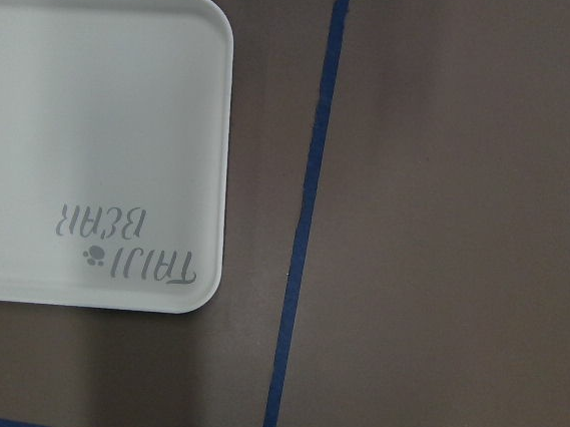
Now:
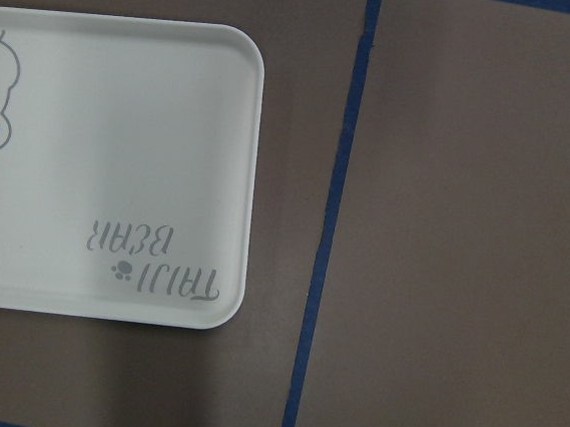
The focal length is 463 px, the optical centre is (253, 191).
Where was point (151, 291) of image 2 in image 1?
[125, 276]
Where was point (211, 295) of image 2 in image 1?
[188, 278]
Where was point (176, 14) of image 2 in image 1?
out of view
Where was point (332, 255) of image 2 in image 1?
[311, 233]
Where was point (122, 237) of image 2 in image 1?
[93, 221]
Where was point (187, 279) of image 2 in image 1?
[162, 262]
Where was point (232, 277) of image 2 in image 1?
[209, 258]
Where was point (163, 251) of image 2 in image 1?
[136, 234]
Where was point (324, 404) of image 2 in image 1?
[308, 386]
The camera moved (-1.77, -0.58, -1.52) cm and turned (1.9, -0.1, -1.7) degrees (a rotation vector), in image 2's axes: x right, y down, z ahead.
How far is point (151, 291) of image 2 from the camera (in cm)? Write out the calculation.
In image 1: (125, 276)
Lens distortion: small
Corrected for the turn = (125, 276) rotated by (-1.9, 0.1, 1.7) degrees = (122, 288)
Disparity in x = 122 - 151 = -29 px
Pixels from centre = 122 - 253 = -131 px
Depth = (focal length · move right - pixels from centre · move ahead) / disparity = (463 · (-1.77) - (-131) · (-1.52)) / (-29) = (-819.51 - 199.12) / (-29) = -1018.63 / (-29) = 35.1 cm
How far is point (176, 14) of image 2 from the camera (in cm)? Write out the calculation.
In image 1: out of view, so can't triangulate
Depth ≈ 33.6 cm
